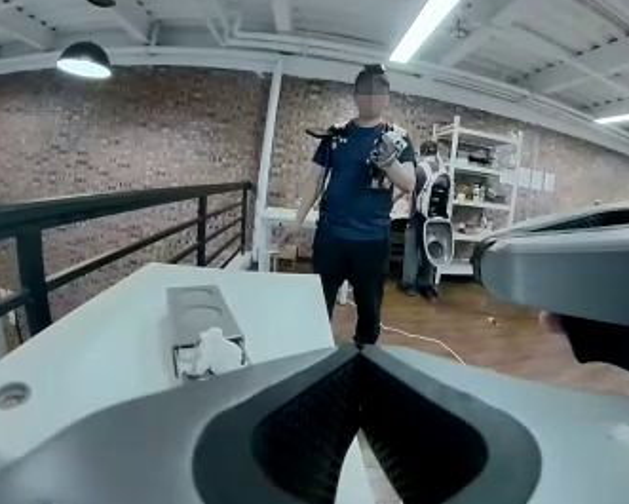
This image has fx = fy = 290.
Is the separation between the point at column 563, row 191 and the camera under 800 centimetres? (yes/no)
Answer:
yes
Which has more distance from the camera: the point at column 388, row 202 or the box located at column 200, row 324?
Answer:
point at column 388, row 202
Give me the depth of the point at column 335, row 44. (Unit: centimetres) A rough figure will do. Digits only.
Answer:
262
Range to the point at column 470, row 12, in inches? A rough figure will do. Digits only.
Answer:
75
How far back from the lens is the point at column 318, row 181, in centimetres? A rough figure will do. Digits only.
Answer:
154
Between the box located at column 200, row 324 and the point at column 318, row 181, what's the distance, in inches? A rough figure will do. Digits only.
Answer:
46
